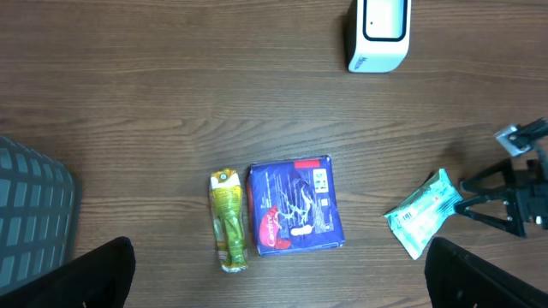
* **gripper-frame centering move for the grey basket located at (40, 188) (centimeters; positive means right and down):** -27, 10
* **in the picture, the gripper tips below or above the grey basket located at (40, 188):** below
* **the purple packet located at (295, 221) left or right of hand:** right
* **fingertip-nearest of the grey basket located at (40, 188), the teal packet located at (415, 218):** grey basket
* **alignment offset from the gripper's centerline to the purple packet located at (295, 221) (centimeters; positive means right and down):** 3, 17
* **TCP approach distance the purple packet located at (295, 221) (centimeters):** 23
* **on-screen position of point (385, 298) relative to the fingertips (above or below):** below
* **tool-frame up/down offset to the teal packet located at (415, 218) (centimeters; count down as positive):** 21
